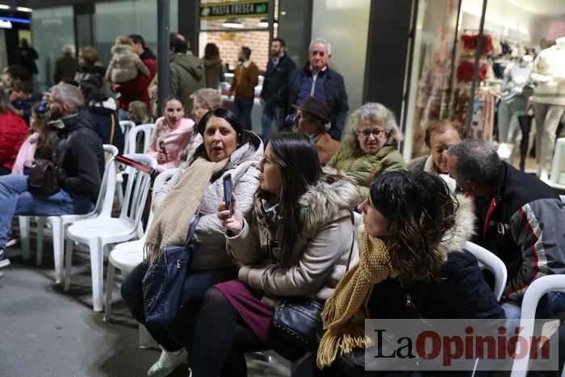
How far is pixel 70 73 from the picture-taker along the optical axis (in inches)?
324

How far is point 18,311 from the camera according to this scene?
2.70 metres

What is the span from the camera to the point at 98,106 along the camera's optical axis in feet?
12.3

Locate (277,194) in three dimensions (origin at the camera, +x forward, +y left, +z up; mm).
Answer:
(1766, 19, -23)

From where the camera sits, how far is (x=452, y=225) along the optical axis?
53.6 inches

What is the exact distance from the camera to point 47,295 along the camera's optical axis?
2895mm

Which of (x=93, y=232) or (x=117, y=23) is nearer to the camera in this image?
(x=93, y=232)

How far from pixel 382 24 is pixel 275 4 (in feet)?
5.10

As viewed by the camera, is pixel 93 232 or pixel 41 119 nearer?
pixel 93 232

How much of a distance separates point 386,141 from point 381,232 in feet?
4.53

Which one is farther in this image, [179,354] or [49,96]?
[49,96]

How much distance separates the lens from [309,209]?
162 cm

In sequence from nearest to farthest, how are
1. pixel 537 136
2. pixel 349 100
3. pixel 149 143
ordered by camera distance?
pixel 149 143
pixel 537 136
pixel 349 100

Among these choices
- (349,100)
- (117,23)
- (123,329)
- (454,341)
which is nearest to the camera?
(454,341)

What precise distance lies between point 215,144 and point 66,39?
10.1 metres

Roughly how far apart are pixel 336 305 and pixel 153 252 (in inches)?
34.9

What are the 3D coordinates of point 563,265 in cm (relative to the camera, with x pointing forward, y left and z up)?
(159, -90, -25)

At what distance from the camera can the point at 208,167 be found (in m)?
2.15

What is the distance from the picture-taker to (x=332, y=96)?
13.6ft

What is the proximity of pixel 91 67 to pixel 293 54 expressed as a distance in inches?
90.2

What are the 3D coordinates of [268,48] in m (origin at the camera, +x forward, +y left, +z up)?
(6.35, 0.18, 1.78)

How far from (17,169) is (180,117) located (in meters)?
1.15

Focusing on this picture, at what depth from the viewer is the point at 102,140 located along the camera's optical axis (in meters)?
3.59
